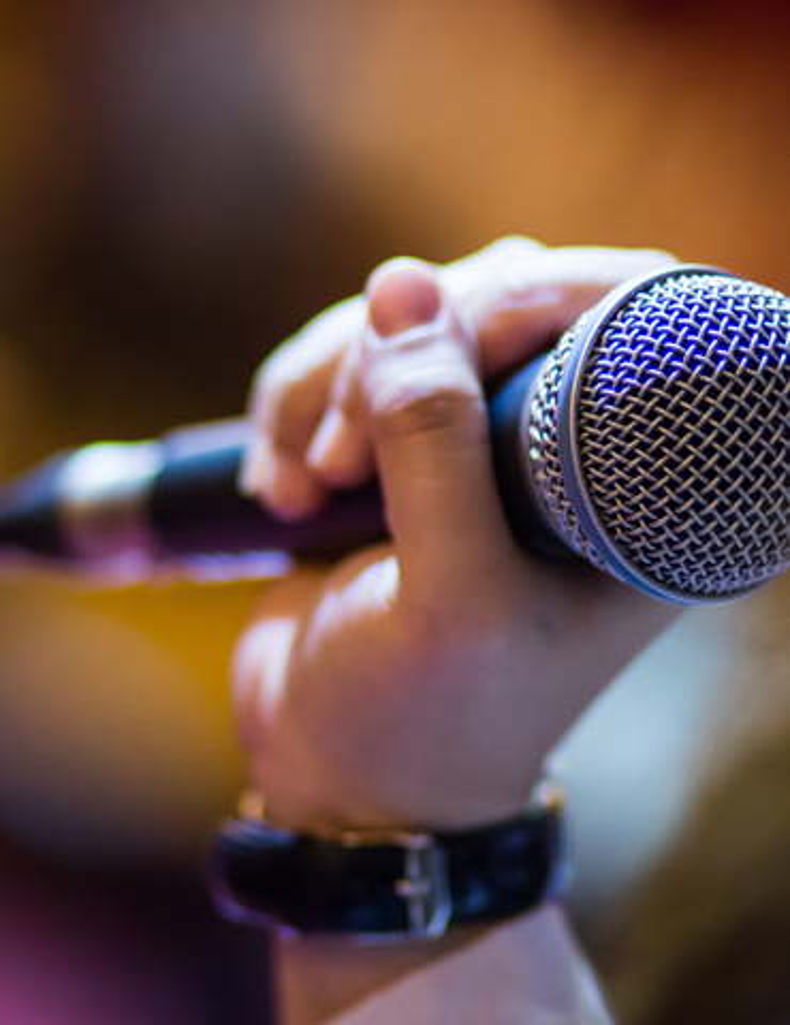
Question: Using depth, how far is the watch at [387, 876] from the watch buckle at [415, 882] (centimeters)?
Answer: 0.5 cm

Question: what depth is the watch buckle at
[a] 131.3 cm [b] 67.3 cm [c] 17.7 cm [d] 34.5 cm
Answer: c

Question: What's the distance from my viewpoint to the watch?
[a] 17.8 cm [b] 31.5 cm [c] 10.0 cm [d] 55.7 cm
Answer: a

